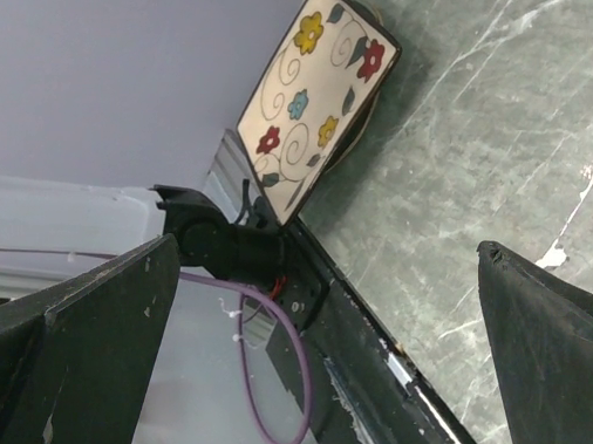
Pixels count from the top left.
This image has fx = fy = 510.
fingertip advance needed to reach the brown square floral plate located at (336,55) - 35.7 cm
